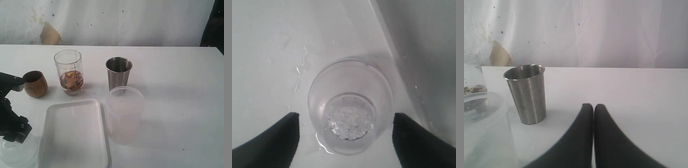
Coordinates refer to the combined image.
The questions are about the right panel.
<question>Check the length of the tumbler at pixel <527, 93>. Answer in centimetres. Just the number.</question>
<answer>13.0</answer>
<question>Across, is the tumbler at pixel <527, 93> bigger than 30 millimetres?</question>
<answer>yes</answer>
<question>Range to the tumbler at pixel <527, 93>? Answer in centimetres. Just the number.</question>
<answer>38.4</answer>
